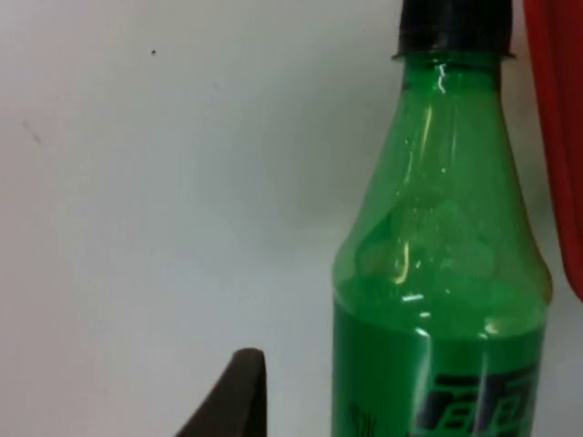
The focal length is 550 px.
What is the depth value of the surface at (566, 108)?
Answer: 0.174 m
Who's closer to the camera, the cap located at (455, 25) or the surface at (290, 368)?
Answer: The cap located at (455, 25)
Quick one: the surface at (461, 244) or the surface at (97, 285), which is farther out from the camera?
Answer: The surface at (97, 285)
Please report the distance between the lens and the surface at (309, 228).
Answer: 0.189 m
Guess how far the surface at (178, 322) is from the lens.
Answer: 0.198 m
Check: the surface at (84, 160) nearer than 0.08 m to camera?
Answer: No
